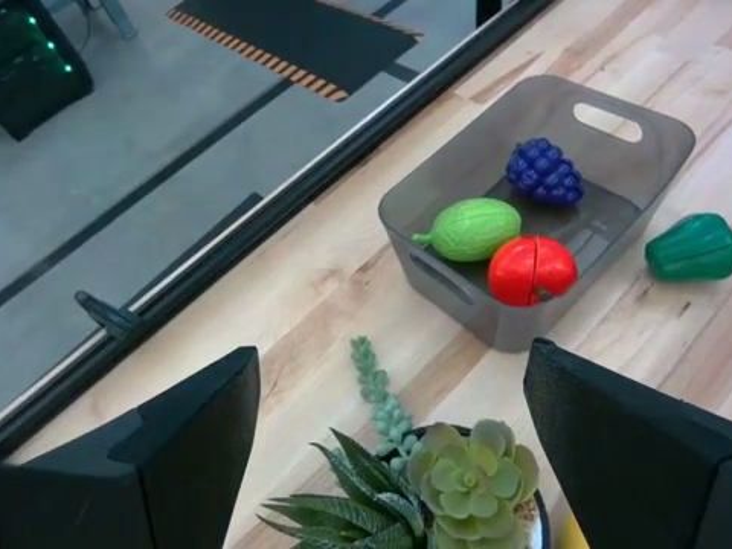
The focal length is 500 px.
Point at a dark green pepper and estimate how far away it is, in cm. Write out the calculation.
Location: (693, 253)
Edge pixels: (693, 215), (693, 279)
Apparent size = 279 − 215 = 64 px
Real size ≈ 4.4 cm
Depth = focal length × real size / apparent size = 500 × 4.4 / 64 = 34.4 cm
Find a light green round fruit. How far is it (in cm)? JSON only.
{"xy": [479, 223], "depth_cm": 37.0}
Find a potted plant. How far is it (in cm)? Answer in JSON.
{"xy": [438, 490], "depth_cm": 24.6}
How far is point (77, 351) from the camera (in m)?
0.43
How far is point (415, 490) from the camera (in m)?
0.25
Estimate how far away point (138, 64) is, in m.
2.52
